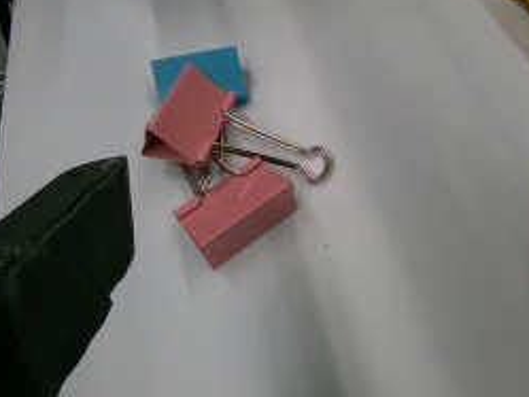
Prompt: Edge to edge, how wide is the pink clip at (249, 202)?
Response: 2.6 cm

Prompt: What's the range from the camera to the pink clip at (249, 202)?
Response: 17.6 cm

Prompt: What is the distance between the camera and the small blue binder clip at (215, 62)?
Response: 22.1 cm

